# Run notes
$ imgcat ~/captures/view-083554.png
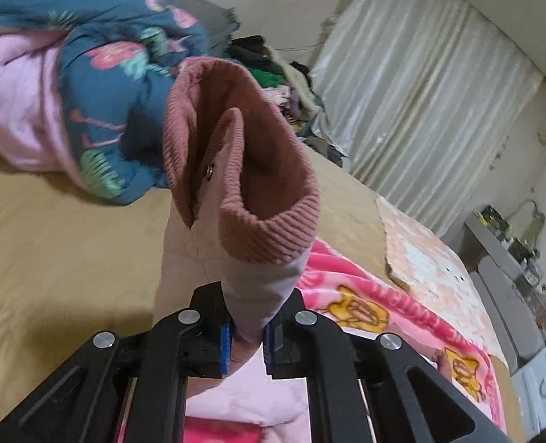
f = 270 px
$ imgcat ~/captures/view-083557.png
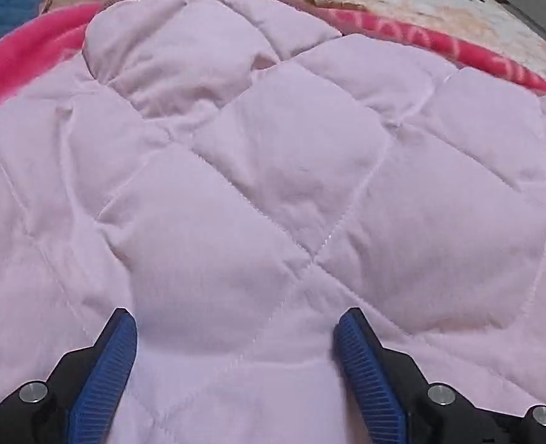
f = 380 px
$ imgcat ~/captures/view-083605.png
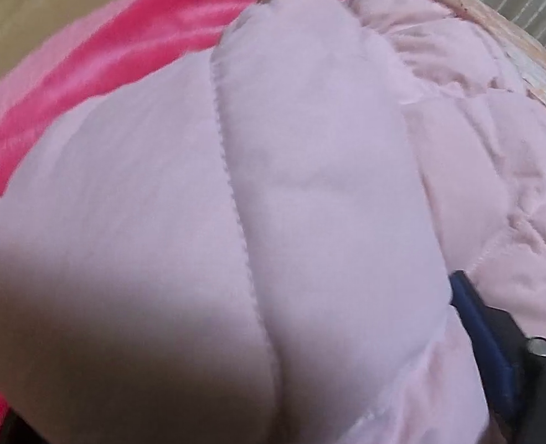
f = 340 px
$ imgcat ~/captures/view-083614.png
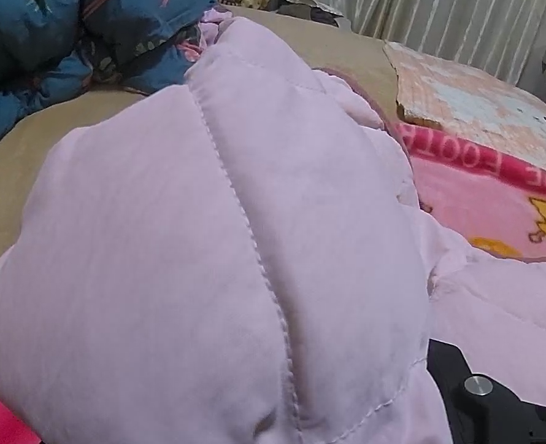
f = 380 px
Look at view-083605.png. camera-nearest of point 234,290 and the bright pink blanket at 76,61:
Point 234,290.
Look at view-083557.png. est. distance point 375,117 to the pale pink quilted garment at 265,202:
6 cm.
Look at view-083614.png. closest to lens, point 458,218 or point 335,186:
Point 335,186.
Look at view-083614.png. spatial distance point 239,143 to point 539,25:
298 cm.
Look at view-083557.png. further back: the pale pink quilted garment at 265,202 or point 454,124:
Point 454,124.
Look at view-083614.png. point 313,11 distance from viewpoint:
210 cm.
